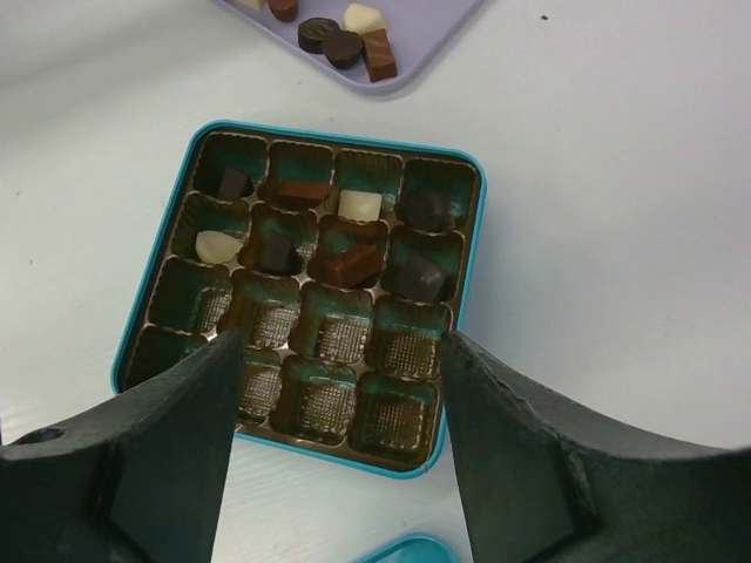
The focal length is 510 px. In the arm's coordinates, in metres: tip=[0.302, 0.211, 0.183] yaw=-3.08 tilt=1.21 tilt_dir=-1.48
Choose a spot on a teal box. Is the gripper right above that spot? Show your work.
Teal box: at (342, 404)
Where the gripper would land: (365, 393)
Gap right in the image: about -0.015 m
Gap up in the image: about -0.005 m
Image right, in the arm's axes = (cos(yaw), sin(yaw)) = (cos(-3.08), sin(-3.08)) = (-0.998, -0.062)
Image up, in the arm's axes = (-sin(yaw), cos(yaw)) = (0.062, -0.998)
Move = gap right * image right + gap up * image up = -0.015 * (-0.998, -0.062) + (-0.005) * (0.062, -0.998) = (0.015, 0.006) m
New position = tip + move = (0.302, 0.211) + (0.015, 0.006) = (0.317, 0.217) m
Length of the move = sqrt(0.015^2 + 0.006^2) = 0.016 m
Lined up (within 0.02 m)? 0.016 < 0.02, so yes
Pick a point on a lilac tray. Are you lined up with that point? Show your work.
Lilac tray: at (421, 29)
Where the gripper would land: (365, 393)
Gap right in the image: about 0.046 m
Gap up in the image: about 0.275 m
Image right, in the arm's axes = (cos(yaw), sin(yaw)) = (cos(-3.08), sin(-3.08)) = (-0.998, -0.062)
Image up, in the arm's axes = (-sin(yaw), cos(yaw)) = (0.062, -0.998)
Move = gap right * image right + gap up * image up = 0.046 * (-0.998, -0.062) + 0.275 * (0.062, -0.998) = (-0.029, -0.277) m
New position = tip + move = (0.302, 0.211) + (-0.029, -0.277) = (0.273, -0.066) m
Length of the move = sqrt((-0.029)^2 + (-0.277)^2) = 0.279 m
Lined up (within 0.02 m)? 0.279 >= 0.02, so no
